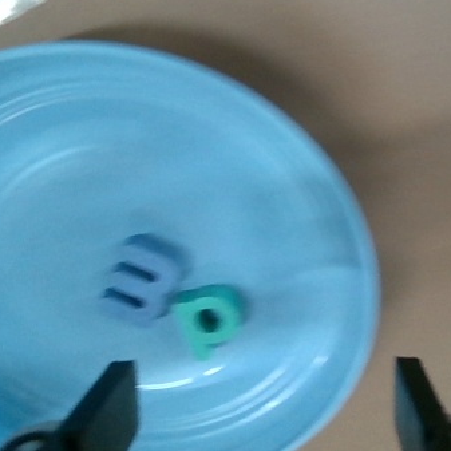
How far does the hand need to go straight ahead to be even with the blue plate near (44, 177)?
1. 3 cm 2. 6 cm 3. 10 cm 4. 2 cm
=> 1
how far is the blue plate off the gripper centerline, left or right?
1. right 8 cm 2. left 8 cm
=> 2
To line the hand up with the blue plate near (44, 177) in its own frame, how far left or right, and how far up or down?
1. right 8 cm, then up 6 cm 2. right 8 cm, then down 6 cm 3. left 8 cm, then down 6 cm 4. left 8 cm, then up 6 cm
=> 4
